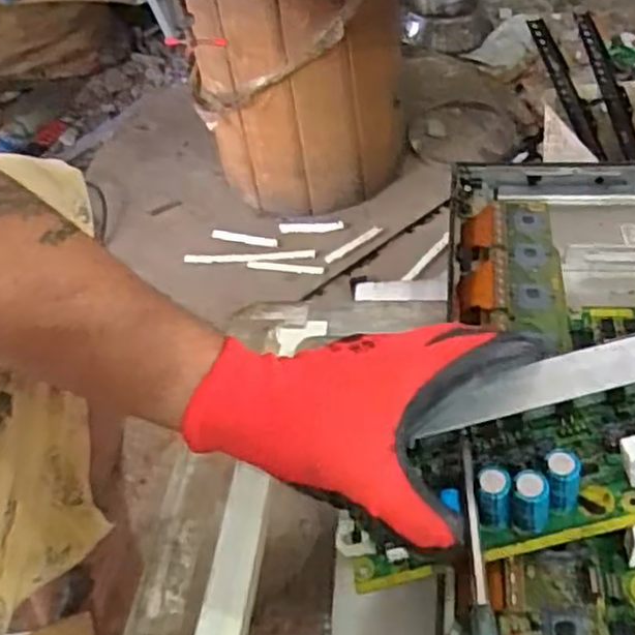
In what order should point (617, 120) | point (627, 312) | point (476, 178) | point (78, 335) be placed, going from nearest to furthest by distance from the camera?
point (78, 335) → point (627, 312) → point (476, 178) → point (617, 120)

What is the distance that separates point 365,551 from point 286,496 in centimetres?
39.3

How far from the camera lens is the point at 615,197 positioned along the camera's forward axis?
0.609 metres

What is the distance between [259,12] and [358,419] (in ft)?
2.082

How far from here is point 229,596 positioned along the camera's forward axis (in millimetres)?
470

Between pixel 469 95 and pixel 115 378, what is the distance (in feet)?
3.396

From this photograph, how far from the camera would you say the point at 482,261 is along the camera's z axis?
55.7 centimetres

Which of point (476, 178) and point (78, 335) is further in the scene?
point (476, 178)

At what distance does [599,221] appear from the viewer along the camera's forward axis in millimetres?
615

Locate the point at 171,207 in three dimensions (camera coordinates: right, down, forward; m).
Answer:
(-0.218, -0.176, 1.151)

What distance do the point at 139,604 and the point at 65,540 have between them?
69mm

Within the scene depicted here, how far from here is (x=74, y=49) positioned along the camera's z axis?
4.596 ft

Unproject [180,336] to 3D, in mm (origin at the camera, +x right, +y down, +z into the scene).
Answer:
(-65, 6, 383)

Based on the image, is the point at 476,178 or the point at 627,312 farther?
the point at 476,178

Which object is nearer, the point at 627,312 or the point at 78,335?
the point at 78,335

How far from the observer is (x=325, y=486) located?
15.03 inches

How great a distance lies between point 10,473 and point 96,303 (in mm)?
122

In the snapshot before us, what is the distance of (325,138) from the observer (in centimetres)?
99.4

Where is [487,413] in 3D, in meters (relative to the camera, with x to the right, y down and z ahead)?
(0.095, 0.049, 0.411)

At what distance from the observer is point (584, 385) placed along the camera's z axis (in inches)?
15.97

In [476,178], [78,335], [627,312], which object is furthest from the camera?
[476,178]

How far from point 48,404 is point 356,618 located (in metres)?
0.217

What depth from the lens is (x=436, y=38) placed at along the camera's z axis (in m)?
1.373
